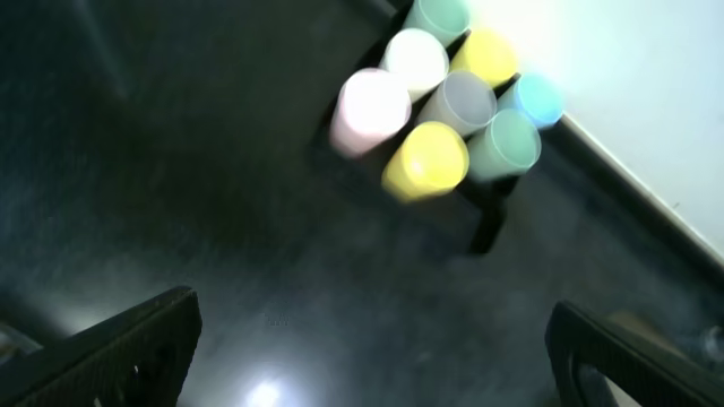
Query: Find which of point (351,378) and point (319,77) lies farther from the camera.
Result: Point (319,77) is further away.
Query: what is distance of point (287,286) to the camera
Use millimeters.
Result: Point (287,286) sits about 392 millimeters away.
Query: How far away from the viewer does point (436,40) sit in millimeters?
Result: Estimated at 444 millimeters.
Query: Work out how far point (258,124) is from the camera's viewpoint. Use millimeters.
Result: Somewhere near 432 millimeters.
